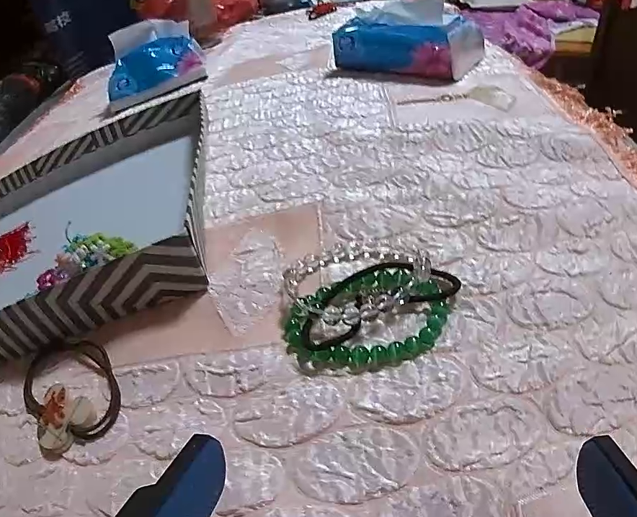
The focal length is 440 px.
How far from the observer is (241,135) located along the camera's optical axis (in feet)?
1.196

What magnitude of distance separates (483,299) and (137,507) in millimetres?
160

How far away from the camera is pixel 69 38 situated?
0.778 meters

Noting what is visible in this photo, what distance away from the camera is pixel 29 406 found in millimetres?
189

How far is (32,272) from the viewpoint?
0.280m

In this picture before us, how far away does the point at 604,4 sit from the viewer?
2.297ft

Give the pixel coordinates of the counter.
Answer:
[535, 267]

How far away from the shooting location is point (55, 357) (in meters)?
0.210

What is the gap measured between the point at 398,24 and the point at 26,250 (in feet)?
1.272

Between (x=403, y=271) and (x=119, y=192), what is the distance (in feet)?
0.805

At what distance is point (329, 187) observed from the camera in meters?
0.276

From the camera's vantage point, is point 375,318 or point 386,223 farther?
point 386,223

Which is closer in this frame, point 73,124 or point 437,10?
point 437,10

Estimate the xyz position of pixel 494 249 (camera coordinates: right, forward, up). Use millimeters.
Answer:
(87, 210, 6)

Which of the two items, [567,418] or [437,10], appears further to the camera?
[437,10]

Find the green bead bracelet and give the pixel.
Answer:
(365, 321)

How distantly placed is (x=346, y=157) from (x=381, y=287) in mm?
132

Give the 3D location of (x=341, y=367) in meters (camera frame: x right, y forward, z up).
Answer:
(0.009, 0.174, -0.044)

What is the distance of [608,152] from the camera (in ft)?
0.853
